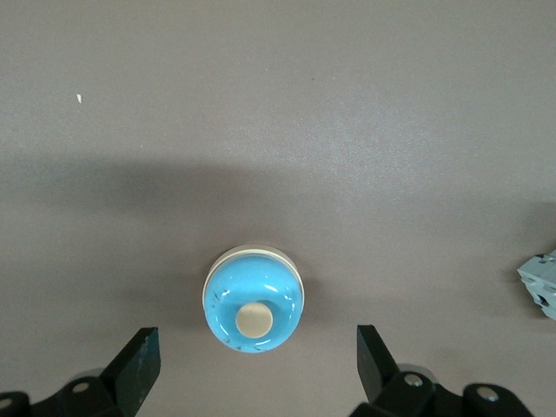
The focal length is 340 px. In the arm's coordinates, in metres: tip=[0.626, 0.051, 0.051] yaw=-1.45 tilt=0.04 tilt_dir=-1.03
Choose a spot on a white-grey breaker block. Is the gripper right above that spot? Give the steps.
White-grey breaker block: pixel (540, 286)
Spot straight below the gripper: (258, 319)
Gap right in the image ≈ 0.179 m
Gap up in the image ≈ 0.003 m
Image right, in the arm's axes = (cos(yaw), sin(yaw)) = (cos(-1.45), sin(-1.45)) = (0.121, -0.993)
Image up, in the arm's axes = (-sin(yaw), cos(yaw)) = (0.993, 0.121)
Move = gap right × image right + gap up × image up = 0.179 × (0.121, -0.993) + 0.003 × (0.993, 0.121) = (0.025, -0.177) m
New position = tip + move = (0.626, 0.051) + (0.025, -0.177) = (0.651, -0.126) m
Length of the move = √(0.025² + (-0.177)²) = 0.179 m
Lined up (within 0.02 m)? 0.179 ≥ 0.02, so no
